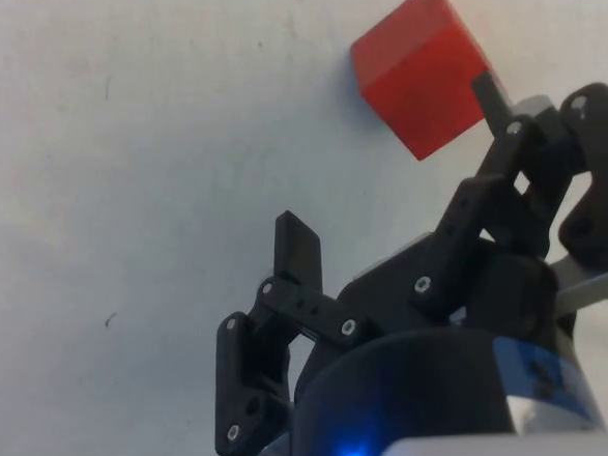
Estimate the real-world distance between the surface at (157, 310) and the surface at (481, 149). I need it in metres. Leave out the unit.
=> 0.23
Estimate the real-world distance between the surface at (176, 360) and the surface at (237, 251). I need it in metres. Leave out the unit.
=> 0.12
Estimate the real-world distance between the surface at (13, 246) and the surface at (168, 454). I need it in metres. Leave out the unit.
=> 0.24
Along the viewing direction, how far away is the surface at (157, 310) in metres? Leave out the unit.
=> 0.43
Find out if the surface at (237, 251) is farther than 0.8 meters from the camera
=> no
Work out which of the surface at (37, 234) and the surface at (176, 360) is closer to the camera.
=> surface at (37, 234)
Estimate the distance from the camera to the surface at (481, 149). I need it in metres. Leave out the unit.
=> 0.36
